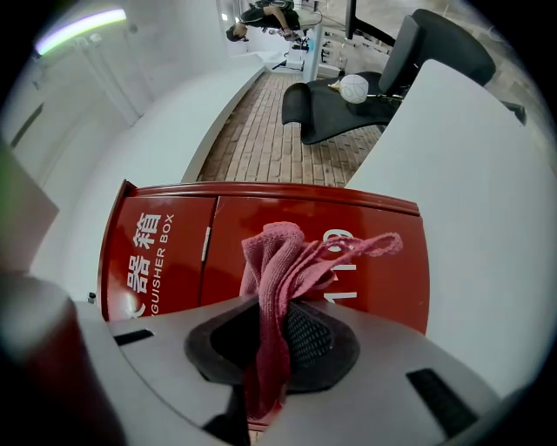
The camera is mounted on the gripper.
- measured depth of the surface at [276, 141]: 76.7cm
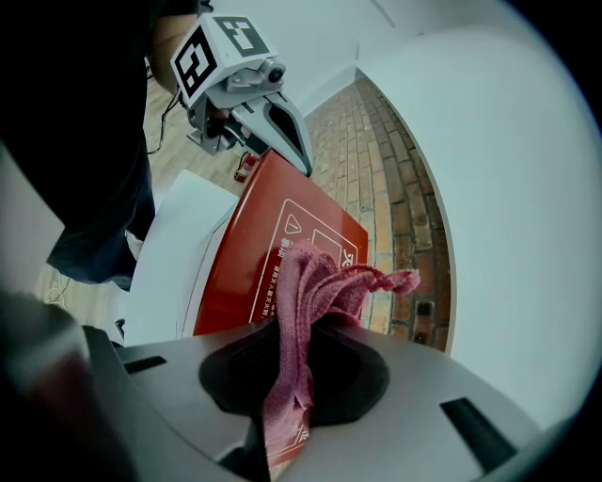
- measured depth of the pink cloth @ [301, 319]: 9.3cm
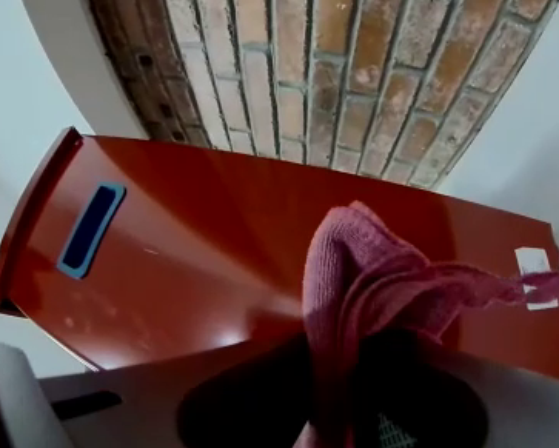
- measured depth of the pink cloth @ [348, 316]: 8.8cm
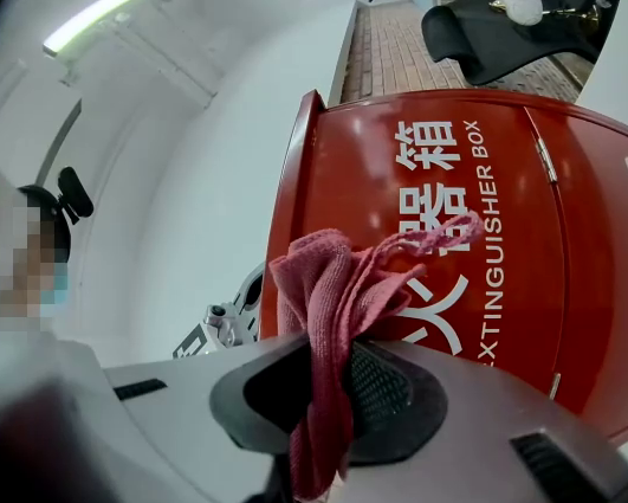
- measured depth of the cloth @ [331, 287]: 9.8cm
